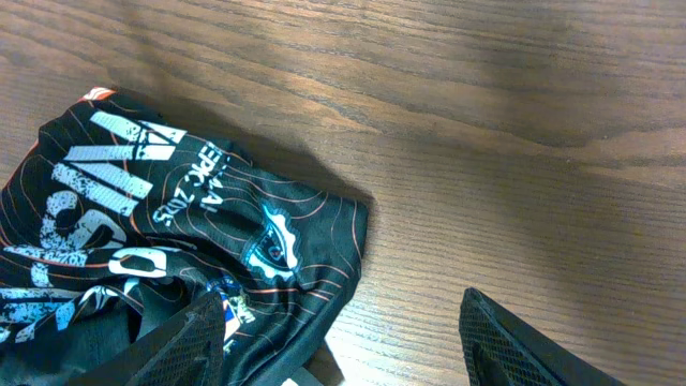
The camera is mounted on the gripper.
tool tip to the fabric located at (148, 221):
16.4 cm
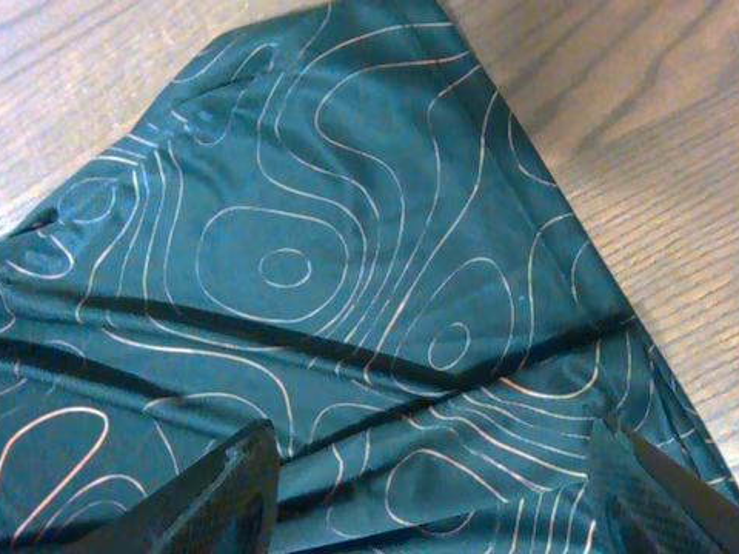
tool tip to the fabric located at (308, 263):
17.8 cm
